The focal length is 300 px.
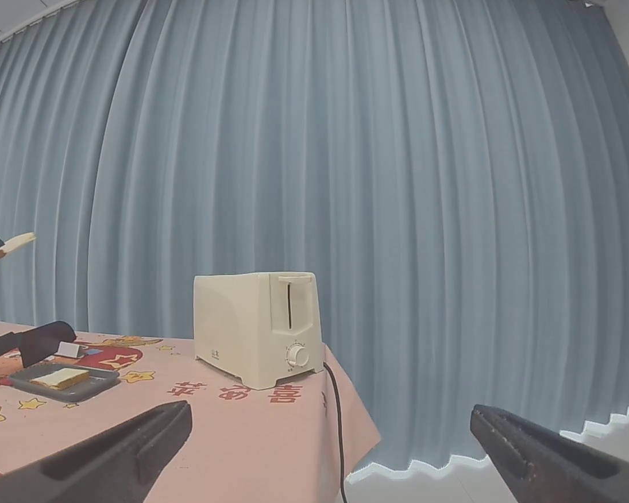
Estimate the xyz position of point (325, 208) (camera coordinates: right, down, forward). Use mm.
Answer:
(48, -183, 1256)

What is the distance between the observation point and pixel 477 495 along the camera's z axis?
0.91 metres

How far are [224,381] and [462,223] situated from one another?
3.785 feet

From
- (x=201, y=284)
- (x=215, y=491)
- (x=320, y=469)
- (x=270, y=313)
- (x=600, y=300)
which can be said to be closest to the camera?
(x=215, y=491)

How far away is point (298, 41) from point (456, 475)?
7.303 ft

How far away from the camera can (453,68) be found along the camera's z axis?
50.06 inches

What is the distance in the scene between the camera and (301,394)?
1.219ft

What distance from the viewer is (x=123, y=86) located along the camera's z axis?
131.5 centimetres

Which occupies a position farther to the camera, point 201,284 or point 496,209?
point 496,209

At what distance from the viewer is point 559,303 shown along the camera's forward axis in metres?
1.15

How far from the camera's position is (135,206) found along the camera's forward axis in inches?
50.09

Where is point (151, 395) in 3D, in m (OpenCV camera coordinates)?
(-0.220, 0.190, 0.350)

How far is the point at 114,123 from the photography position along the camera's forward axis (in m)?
1.30

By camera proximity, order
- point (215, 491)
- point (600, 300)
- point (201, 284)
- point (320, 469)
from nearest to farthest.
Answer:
point (215, 491), point (320, 469), point (201, 284), point (600, 300)

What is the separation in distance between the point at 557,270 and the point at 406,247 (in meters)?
0.77

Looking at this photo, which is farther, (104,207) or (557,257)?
(104,207)

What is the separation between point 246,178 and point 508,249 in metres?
1.20

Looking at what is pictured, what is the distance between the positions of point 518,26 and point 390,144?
3.918ft

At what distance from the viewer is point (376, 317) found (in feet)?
4.00

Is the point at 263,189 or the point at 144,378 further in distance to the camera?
the point at 263,189

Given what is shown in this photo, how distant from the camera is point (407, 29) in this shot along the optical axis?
130.4cm

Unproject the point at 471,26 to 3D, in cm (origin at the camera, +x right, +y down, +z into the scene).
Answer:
(84.5, -125.5, 128.9)

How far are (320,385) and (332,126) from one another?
3.793ft
